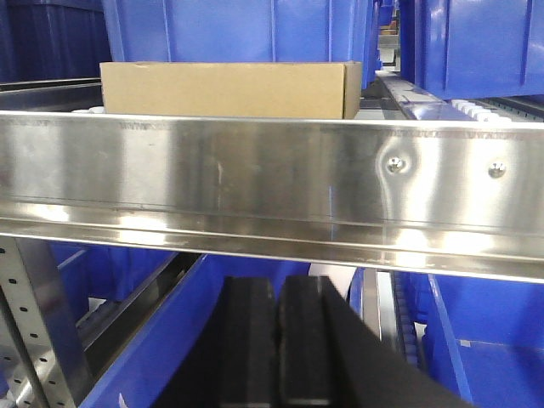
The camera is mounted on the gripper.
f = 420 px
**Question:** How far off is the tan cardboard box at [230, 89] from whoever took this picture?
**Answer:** Approximately 0.375 m.

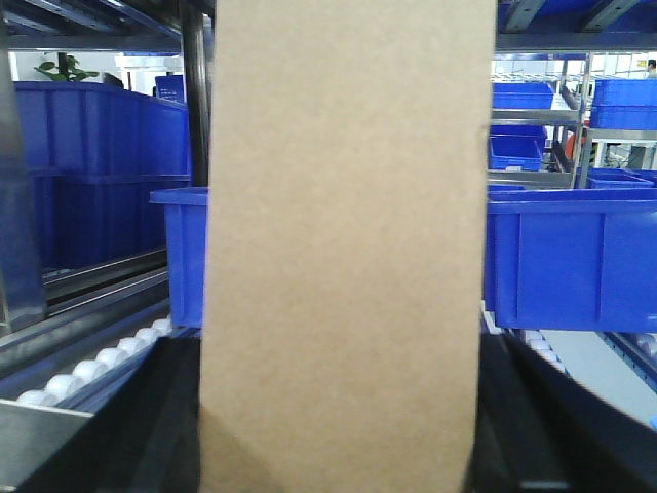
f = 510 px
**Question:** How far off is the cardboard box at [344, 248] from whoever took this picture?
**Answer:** Approximately 0.085 m.

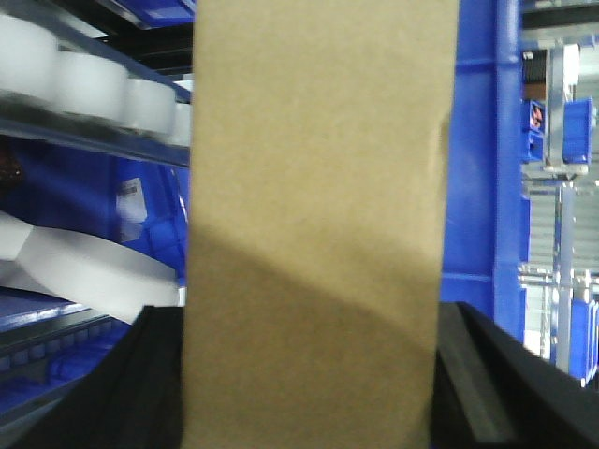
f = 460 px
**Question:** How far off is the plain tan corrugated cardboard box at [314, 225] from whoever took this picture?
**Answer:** Approximately 0.085 m.

